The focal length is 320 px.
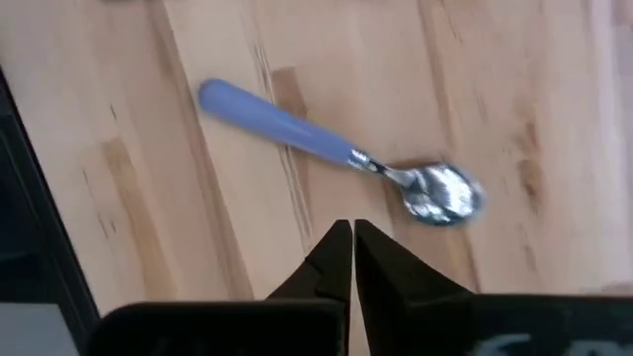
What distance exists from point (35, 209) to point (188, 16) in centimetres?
13.9

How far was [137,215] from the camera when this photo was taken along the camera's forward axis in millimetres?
180

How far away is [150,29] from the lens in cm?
16.2

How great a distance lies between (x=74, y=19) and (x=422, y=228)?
21.4cm

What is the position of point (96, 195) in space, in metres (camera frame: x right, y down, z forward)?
(-0.127, 0.009, 0.178)

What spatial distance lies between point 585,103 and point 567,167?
35mm

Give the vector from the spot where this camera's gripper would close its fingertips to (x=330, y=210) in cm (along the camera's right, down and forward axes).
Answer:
(-0.6, -0.1, 7.0)

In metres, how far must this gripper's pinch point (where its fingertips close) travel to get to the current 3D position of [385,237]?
0.022

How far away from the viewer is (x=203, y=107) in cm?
16.6

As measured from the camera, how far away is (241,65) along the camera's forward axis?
0.544 ft

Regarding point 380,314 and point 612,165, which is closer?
point 380,314

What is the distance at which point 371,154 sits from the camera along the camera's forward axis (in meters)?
0.173

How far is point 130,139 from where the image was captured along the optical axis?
6.79 inches

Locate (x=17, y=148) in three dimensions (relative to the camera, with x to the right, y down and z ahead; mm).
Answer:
(-167, -16, 173)

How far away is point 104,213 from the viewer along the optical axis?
0.589 ft

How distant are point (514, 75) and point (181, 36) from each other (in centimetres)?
17.4

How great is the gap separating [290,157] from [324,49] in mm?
59

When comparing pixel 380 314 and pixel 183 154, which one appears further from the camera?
pixel 183 154

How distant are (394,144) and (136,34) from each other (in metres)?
0.145

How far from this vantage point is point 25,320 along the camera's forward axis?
191mm

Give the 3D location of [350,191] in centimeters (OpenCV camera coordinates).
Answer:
(1.6, 0.7, 17.7)

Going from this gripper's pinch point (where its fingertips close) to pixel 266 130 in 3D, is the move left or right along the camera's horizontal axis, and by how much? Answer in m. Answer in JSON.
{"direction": "left", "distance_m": 0.040}

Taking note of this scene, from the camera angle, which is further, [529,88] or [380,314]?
[529,88]

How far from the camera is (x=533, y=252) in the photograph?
0.183 meters

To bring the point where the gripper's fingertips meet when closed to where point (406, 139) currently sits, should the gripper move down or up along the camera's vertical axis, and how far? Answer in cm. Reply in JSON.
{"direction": "up", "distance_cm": 3.9}
